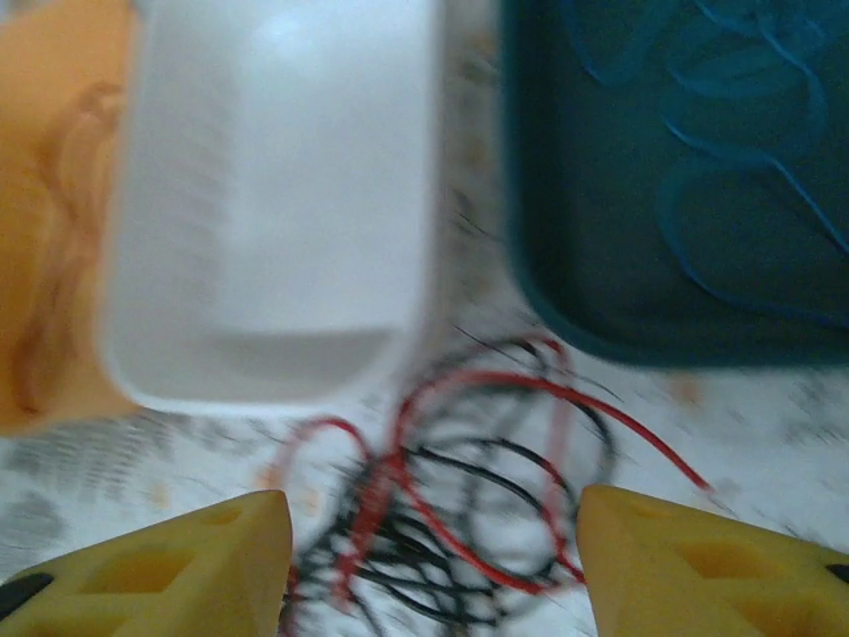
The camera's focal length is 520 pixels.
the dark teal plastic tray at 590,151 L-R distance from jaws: right by 7 cm
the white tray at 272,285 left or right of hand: left
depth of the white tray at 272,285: 28 cm
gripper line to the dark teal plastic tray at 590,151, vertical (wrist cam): up by 4 cm
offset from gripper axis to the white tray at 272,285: left by 8 cm, down by 3 cm
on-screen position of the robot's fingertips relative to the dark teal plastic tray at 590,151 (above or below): below
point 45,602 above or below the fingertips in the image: below
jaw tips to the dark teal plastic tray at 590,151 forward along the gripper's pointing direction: 17 cm
